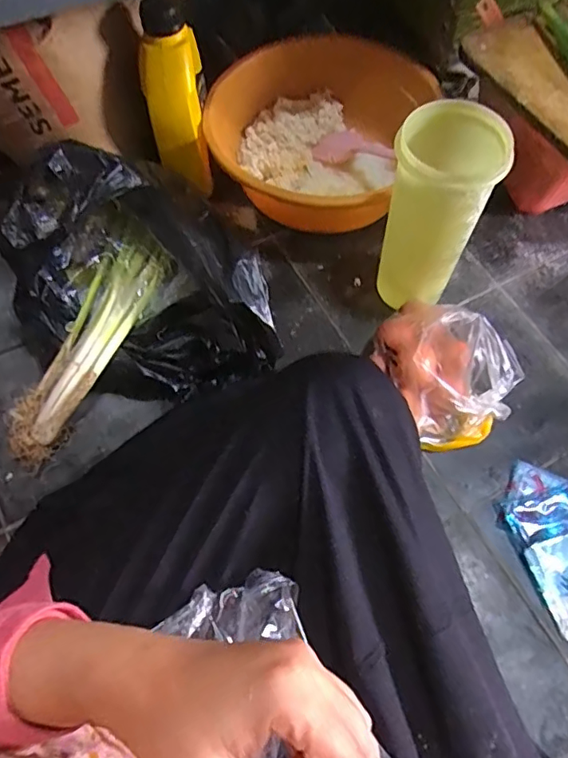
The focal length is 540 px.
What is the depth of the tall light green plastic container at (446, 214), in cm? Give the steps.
Edges: (488, 107), (381, 300)
Real size ≈ 22.5 cm
Size in the image = sqrt((488 - 381)^2 + (300 - 107)^2) = 221 px
Depth = focal length * real size / size in the image = 540 * 22.5 / 221 = 55.0 cm
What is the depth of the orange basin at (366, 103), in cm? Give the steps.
Edges: (206, 98), (439, 98)
Real size ≈ 28.9 cm
Size in the image = 439 - 206 = 233 px
Depth = focal length * real size / size in the image = 540 * 28.9 / 233 = 67.0 cm
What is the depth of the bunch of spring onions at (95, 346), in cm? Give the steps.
Edges: (146, 229), (23, 462)
Real size ≈ 26.4 cm
Size in the image = sqrt((146 - 23)^2 + (462 - 229)^2) = 263 px
Depth = focal length * real size / size in the image = 540 * 26.4 / 263 = 54.2 cm
